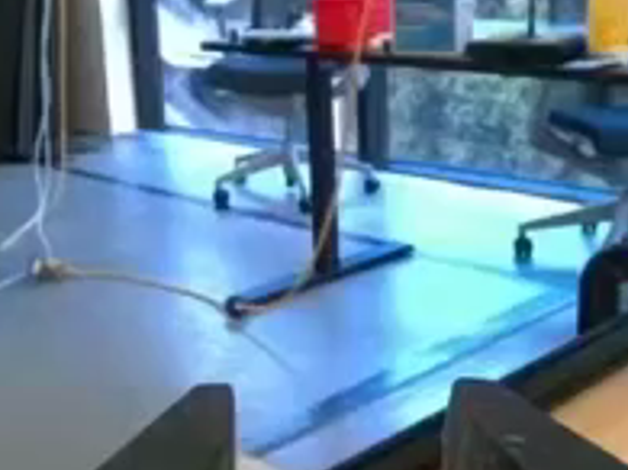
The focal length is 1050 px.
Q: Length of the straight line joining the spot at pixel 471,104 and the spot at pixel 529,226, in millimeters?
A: It's about 805 mm.
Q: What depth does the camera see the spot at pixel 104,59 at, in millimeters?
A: About 5211 mm.
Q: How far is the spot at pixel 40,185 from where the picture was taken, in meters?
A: That's 4.513 m.
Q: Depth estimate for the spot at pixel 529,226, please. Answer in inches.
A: Approximately 138.4 in.
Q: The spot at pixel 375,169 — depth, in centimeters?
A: Roughly 451.1 cm from the viewpoint.
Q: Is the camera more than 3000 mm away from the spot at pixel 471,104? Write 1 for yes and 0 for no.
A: 1
